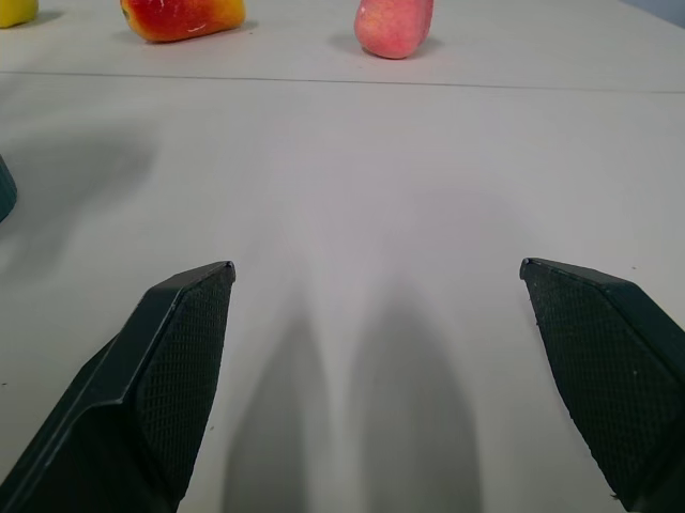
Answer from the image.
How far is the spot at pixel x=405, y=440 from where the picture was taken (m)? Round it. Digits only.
0.11
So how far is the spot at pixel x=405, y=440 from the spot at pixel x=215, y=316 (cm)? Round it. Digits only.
6
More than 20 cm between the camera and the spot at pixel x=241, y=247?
No
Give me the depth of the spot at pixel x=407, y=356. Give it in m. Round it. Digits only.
0.13
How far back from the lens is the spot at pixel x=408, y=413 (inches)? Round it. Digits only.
5
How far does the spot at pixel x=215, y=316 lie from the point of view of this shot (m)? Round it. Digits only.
0.09
